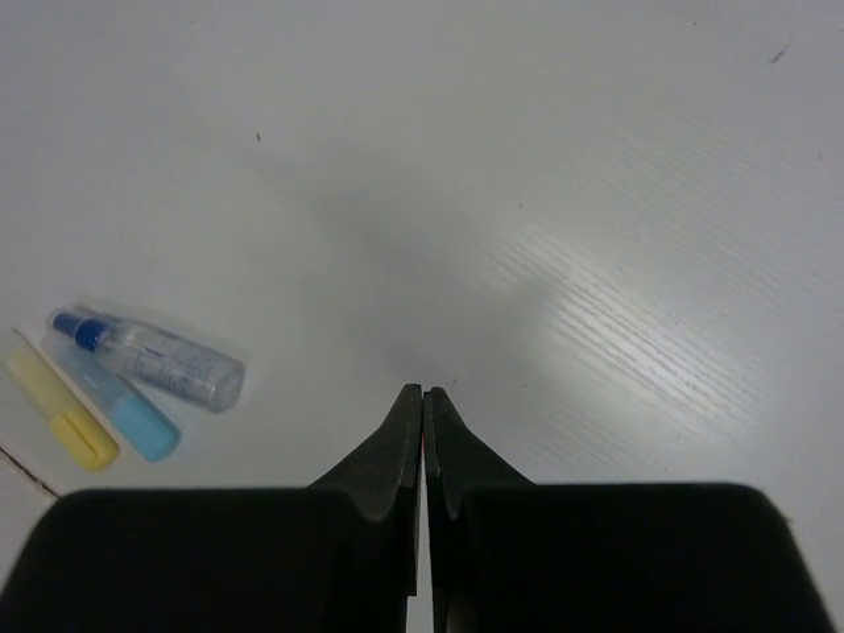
**In this image, how far are the gripper's fingertips from the yellow marker located at [86, 441]? Answer in a sentence.**
I'd put it at 0.306 m.

**In this image, how far are the gripper's fingertips from the blue marker located at [153, 435]? Answer in a sentence.**
I'd put it at 0.259 m.

